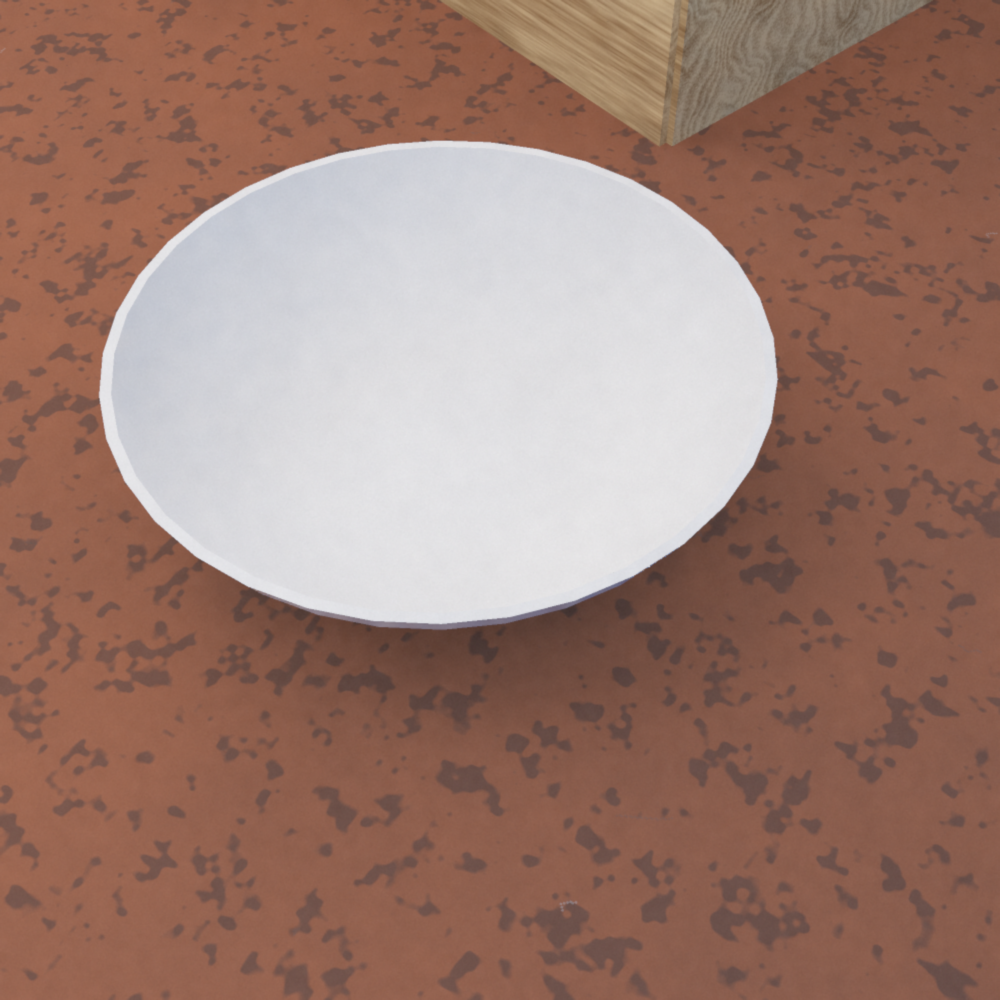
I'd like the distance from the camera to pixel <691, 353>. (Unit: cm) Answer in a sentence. The depth at pixel <691, 353> is 40.4 centimetres.
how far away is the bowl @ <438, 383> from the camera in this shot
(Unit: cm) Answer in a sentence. The distance from the camera to the bowl @ <438, 383> is 42.1 centimetres.
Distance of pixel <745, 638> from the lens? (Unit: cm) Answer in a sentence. The depth at pixel <745, 638> is 36.8 centimetres.
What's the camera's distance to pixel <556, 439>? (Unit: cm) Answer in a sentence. The range from the camera to pixel <556, 439> is 40.7 centimetres.
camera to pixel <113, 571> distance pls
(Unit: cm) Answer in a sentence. Pixel <113, 571> lies at roughly 38.2 centimetres from the camera.
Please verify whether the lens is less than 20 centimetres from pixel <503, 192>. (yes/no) no
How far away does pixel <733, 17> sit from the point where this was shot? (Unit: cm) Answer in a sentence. The depth at pixel <733, 17> is 47.9 centimetres.
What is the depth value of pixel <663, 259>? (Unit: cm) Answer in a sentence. Pixel <663, 259> has a depth from the camera of 41.7 centimetres.
